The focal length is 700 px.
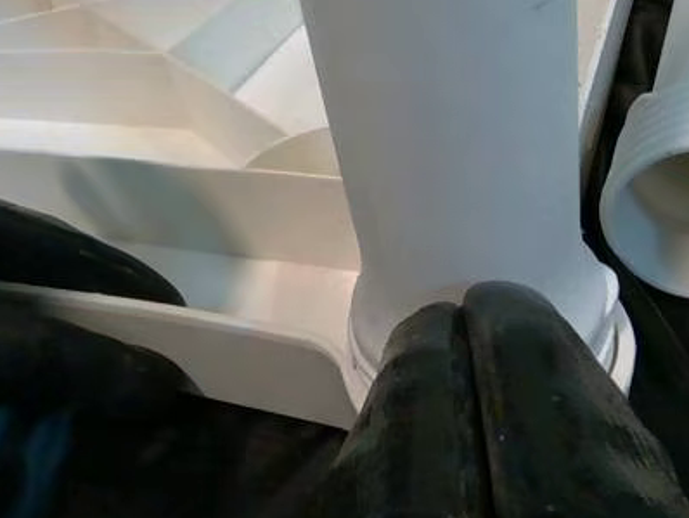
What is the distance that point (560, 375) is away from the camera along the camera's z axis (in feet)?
0.218

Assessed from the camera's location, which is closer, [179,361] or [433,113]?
[433,113]

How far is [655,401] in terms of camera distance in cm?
16.2

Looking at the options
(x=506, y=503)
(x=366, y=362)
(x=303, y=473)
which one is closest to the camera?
(x=506, y=503)

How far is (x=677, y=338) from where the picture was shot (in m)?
0.175

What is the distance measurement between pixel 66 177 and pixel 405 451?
7.62 inches

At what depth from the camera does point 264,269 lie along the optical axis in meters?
0.221

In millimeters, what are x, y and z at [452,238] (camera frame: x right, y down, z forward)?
(16, -3, 100)

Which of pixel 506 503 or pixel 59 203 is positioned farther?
pixel 59 203

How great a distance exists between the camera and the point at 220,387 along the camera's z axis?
0.187 meters

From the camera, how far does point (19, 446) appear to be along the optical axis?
19.8 centimetres

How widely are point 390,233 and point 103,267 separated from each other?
0.116 meters

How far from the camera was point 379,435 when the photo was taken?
65mm

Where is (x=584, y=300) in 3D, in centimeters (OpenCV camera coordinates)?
(4.3, 0.8, 12.3)

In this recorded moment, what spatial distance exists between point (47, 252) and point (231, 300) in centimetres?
5.4

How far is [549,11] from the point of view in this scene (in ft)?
0.278

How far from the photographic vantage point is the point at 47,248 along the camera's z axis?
183mm

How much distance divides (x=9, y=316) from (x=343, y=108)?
10.8cm

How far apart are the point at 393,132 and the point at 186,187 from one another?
0.130 m

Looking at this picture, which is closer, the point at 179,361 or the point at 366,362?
the point at 366,362

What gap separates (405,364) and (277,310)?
13.4 cm

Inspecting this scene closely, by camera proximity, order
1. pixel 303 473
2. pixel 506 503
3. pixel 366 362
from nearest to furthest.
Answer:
pixel 506 503
pixel 366 362
pixel 303 473

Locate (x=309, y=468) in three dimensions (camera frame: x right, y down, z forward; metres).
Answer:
(-0.009, 0.053, 0.180)
